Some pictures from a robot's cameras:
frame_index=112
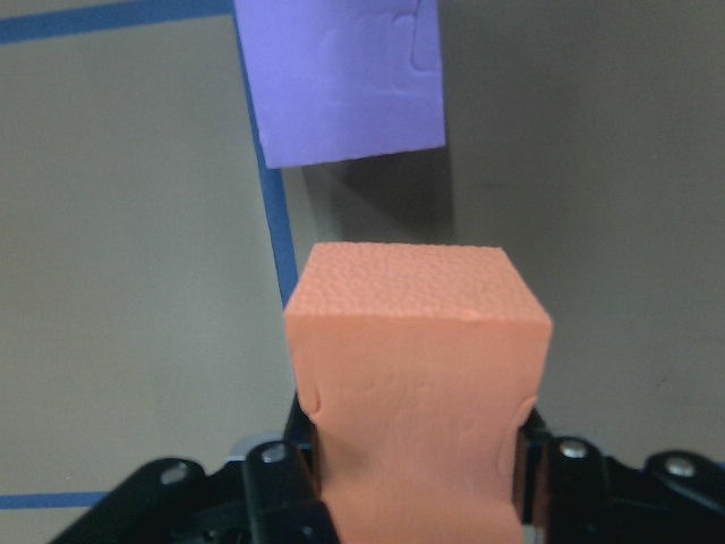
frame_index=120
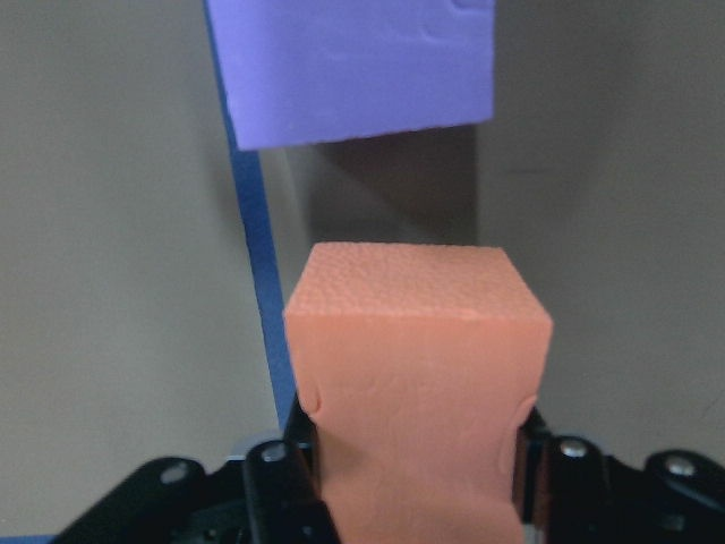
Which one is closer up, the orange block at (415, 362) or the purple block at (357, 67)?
purple block
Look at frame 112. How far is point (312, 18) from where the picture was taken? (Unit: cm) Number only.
14.8
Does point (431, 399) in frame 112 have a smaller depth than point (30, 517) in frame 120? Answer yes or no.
yes
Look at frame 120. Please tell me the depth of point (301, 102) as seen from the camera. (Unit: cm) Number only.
9.9
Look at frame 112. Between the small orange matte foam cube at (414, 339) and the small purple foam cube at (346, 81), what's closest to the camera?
small orange matte foam cube
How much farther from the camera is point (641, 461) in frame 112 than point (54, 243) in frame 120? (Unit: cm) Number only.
8.0
